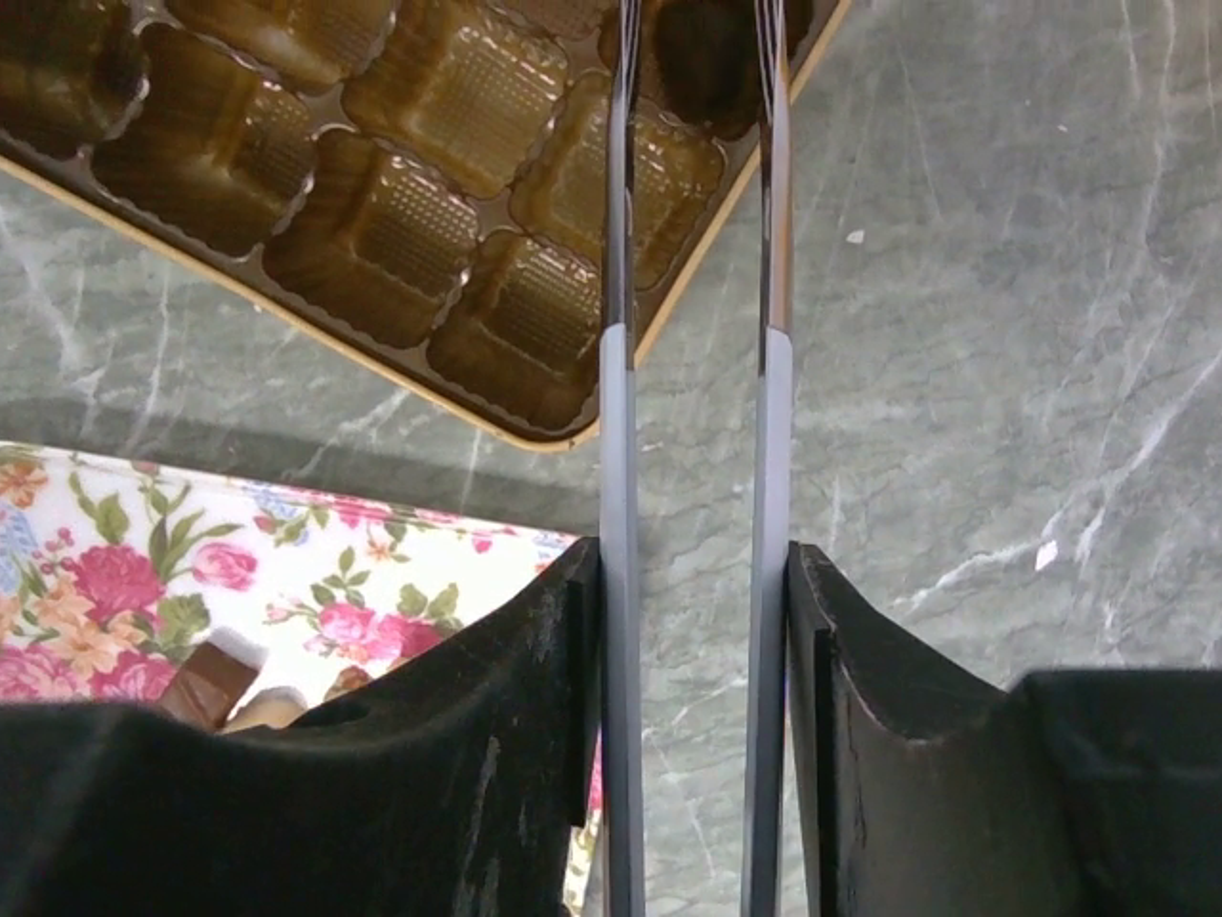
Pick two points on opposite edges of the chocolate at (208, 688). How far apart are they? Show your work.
Actual size ≈ 2.0 cm
Edges: (179, 668), (234, 706)
Size in pixels = sqrt((234 - 179)^2 + (706 - 668)^2) = 67 px
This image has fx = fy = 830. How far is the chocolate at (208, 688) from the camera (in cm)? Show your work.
Distance from the camera = focal length * actual size / size in pixels = 830 * 2.0 / 67 = 24.8 cm
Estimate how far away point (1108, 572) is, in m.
0.305
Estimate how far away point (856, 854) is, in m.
0.077
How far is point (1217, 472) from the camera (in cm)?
30.1
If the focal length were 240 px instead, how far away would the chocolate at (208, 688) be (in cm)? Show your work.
Distance from the camera = focal length * actual size / size in pixels = 240 * 2.0 / 67 = 7.2 cm
